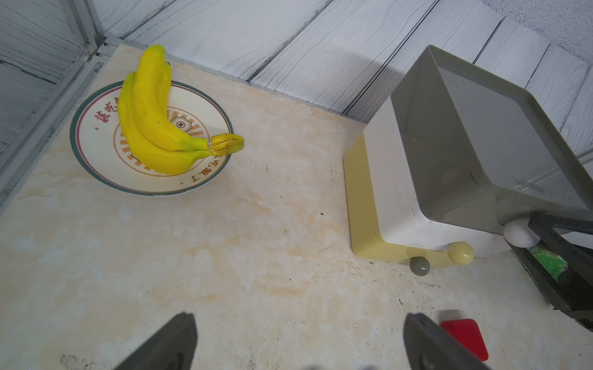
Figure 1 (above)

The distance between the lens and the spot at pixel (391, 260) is 35.7 cm.
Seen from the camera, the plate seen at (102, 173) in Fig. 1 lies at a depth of 27.1 cm.
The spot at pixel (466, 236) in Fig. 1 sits 27.4 cm from the camera.
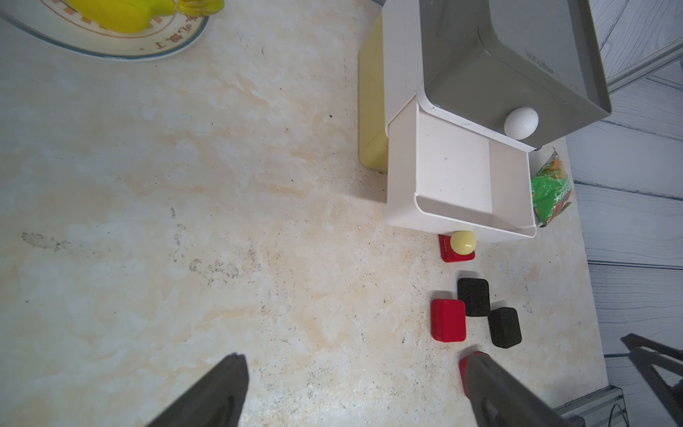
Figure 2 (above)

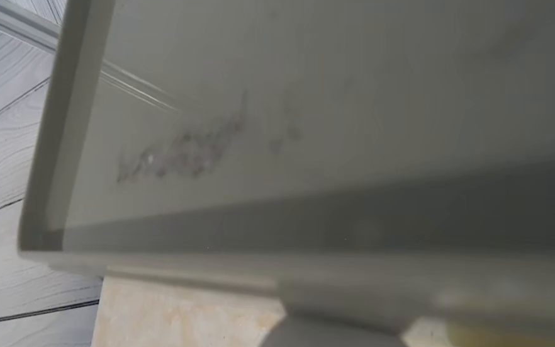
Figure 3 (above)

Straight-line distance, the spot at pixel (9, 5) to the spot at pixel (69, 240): 58.0 cm.
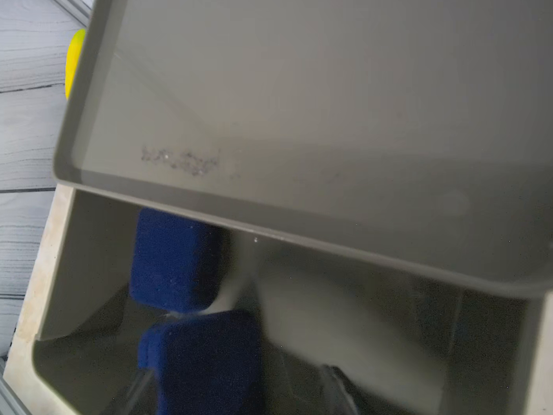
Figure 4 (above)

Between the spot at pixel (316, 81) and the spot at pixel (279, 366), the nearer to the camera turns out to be the spot at pixel (316, 81).
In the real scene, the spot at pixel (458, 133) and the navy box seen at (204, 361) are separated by 10.7 cm, point to point.
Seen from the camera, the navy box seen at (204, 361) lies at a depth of 10.0 cm.
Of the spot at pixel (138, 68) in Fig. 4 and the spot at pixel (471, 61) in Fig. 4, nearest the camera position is the spot at pixel (471, 61) in Fig. 4.
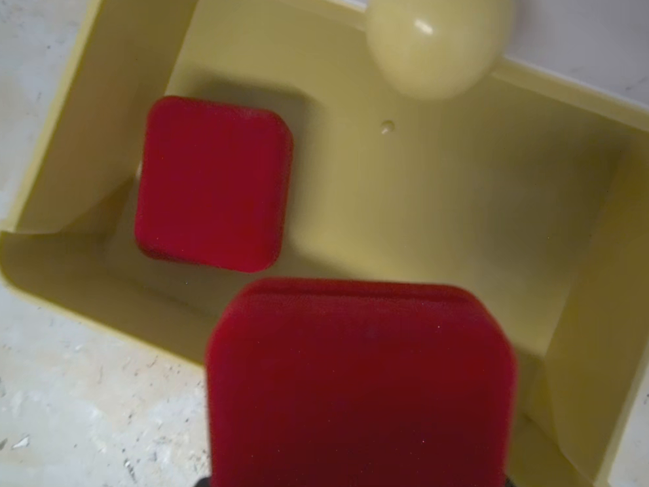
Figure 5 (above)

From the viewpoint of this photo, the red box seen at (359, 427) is 7.3 cm away.
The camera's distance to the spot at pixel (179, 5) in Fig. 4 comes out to 11.9 cm.
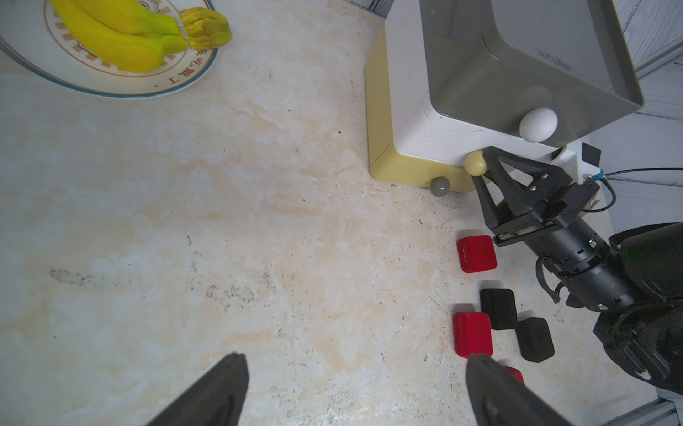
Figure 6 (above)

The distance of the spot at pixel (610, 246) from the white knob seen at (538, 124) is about 14.9 cm.
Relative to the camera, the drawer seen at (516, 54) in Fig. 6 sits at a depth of 17.3 cm.
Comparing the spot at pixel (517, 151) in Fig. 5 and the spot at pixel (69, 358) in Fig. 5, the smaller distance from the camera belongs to the spot at pixel (517, 151) in Fig. 5.
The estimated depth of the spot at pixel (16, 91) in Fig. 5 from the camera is 20.0 cm.
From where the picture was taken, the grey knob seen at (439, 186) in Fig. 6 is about 34.7 cm away.
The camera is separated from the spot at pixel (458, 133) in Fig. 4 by 7.3 cm.
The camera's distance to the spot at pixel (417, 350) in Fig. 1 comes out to 8.6 cm.
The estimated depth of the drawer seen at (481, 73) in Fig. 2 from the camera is 20.1 cm.
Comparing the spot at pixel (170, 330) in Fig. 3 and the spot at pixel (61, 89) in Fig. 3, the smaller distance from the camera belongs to the spot at pixel (61, 89) in Fig. 3.
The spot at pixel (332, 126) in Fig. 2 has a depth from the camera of 35.2 cm.
